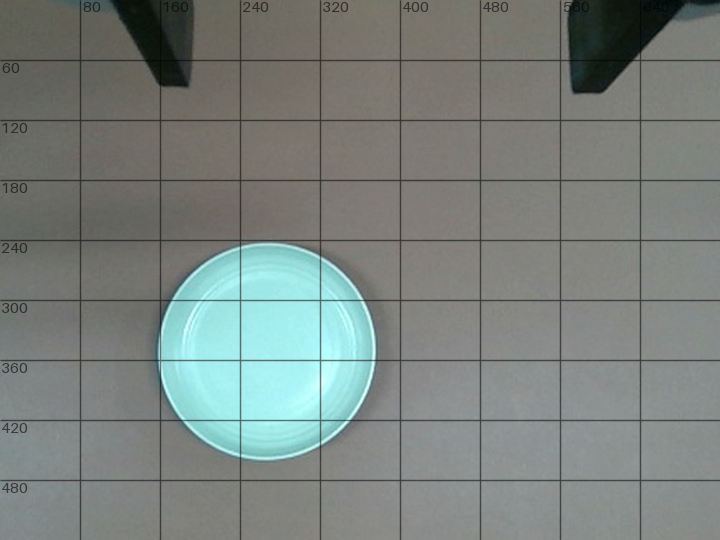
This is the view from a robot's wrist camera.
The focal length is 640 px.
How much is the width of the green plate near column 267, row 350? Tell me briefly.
Best guess: 20.0 centimeters.
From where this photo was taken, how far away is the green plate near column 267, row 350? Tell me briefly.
Looks like 60.9 centimeters.
